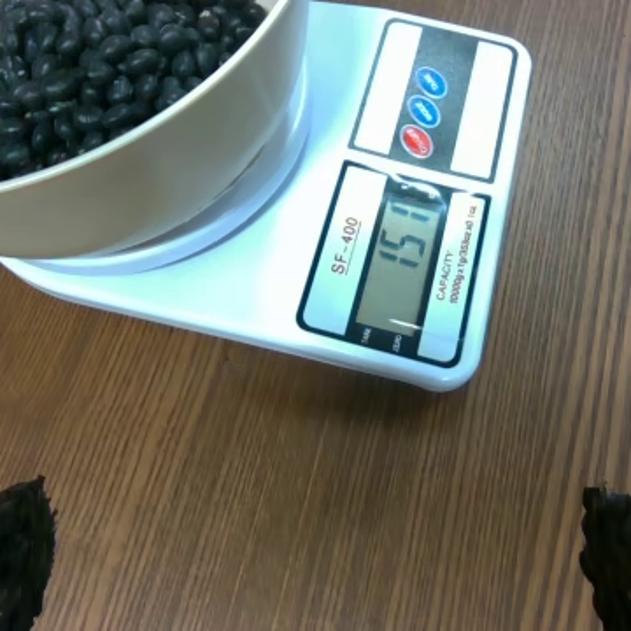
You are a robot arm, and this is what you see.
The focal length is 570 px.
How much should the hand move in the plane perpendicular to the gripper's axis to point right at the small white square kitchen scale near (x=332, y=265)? right: 0 mm; up: 1 mm
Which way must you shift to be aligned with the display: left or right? right
